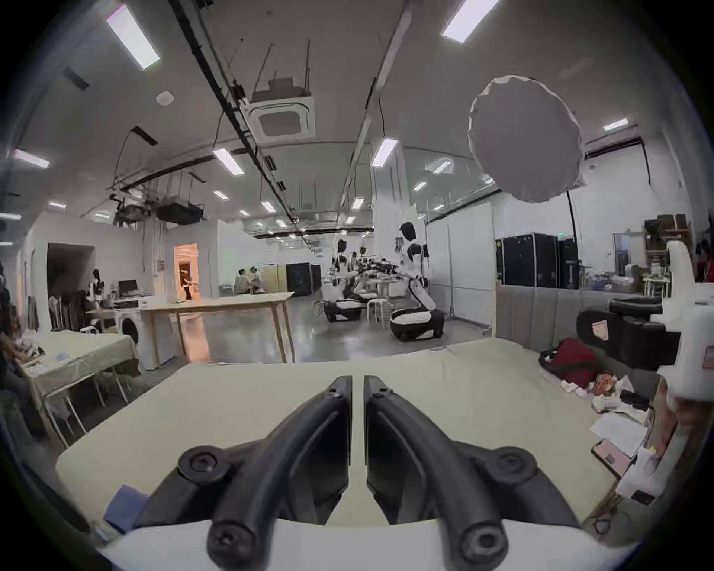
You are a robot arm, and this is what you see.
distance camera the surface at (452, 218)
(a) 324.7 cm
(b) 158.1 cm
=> a
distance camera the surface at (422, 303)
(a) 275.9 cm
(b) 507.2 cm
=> a
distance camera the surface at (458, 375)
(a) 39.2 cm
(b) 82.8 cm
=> b
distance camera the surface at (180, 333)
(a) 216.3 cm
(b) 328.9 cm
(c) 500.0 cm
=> a
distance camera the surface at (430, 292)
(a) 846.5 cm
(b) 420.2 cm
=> b
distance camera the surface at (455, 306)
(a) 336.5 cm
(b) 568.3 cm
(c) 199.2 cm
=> a
